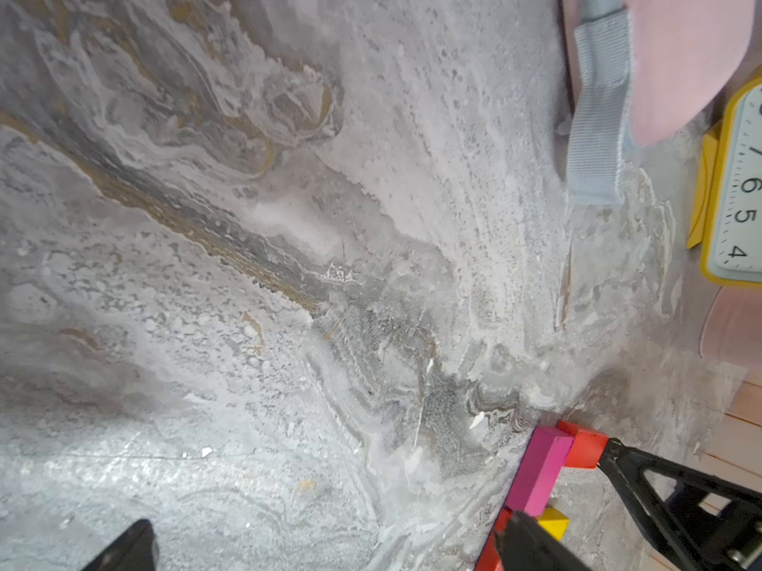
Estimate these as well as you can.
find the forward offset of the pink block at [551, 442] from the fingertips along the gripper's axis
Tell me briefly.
12.3 cm forward.
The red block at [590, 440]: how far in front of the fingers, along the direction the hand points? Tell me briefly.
14.3 cm forward.
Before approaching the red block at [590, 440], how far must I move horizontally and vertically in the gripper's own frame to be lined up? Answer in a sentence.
Aligning the claw with the red block at [590, 440] in the gripper's own frame takes 19.7 cm to the right and 10.7 cm down.
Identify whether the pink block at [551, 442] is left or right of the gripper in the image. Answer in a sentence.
Pretty sure it's right.
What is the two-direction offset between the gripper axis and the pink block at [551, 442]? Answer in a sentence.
Move 15.1 cm to the right and 8.9 cm down.
